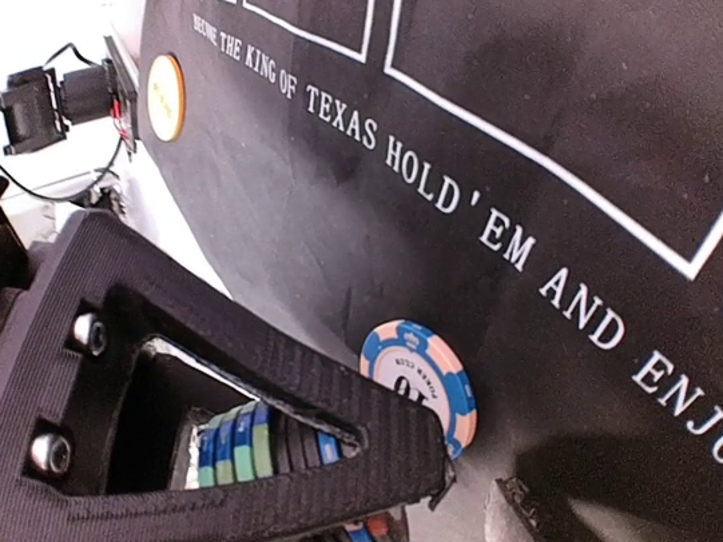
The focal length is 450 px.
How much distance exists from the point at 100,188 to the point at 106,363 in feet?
1.947

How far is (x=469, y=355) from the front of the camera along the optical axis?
0.095 meters

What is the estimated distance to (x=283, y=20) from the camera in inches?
4.46

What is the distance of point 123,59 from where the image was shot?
38.5 centimetres

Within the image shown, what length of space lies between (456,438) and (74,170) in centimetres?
67.9

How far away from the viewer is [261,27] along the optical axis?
0.409ft

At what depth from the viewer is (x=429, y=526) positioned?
5.33 inches

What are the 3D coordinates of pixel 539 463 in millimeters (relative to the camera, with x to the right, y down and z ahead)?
(38, 41, 85)

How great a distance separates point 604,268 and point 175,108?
0.735ft

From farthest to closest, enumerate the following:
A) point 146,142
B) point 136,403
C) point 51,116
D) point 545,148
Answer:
1. point 51,116
2. point 146,142
3. point 136,403
4. point 545,148

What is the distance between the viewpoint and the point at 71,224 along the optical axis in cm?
7.4

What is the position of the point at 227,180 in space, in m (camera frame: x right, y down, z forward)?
(-0.058, -0.039, 0.188)

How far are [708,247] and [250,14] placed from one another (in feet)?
0.457

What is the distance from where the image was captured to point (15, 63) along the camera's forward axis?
1.596 ft

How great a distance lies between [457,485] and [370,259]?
0.067 metres

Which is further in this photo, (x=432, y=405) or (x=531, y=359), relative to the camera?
(x=432, y=405)

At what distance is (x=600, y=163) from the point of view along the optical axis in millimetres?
57

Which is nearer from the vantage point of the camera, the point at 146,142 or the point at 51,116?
the point at 146,142

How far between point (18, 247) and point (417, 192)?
81mm

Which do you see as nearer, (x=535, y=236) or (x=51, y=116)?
(x=535, y=236)

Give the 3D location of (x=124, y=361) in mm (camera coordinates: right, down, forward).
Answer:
(-45, 17, 77)

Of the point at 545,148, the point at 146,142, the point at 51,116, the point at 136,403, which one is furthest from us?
the point at 51,116

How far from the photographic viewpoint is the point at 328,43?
0.330 feet
